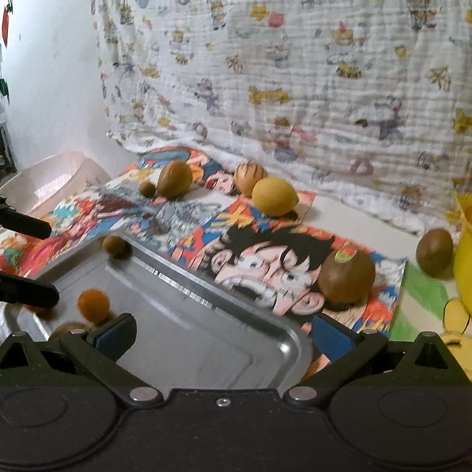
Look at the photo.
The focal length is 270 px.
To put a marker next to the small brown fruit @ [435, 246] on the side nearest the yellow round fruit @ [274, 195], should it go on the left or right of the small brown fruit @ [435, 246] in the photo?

left

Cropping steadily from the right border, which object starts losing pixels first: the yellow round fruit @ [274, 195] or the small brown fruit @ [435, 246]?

the small brown fruit

